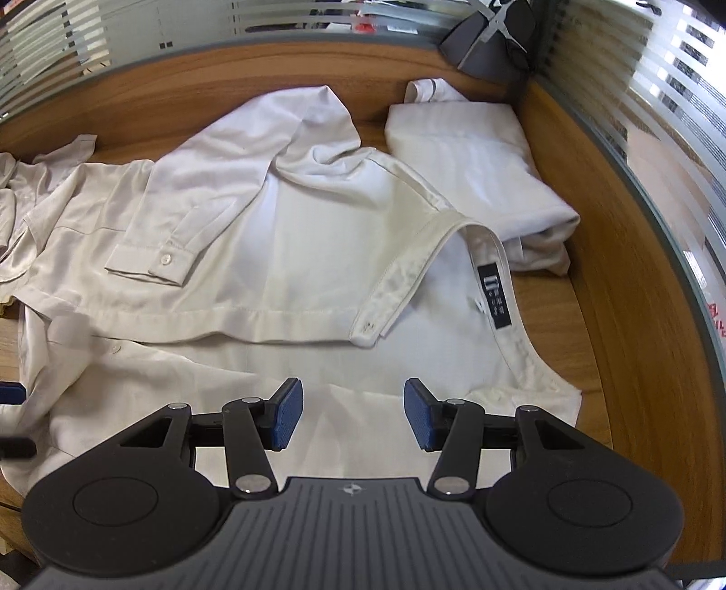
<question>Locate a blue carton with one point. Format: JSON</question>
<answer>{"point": null}</answer>
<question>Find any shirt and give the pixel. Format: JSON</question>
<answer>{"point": [317, 253]}</answer>
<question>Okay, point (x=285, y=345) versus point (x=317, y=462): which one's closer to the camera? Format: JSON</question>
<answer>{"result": "point (x=317, y=462)"}</answer>
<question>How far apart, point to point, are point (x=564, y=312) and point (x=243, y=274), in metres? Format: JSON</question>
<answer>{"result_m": 0.301}</answer>
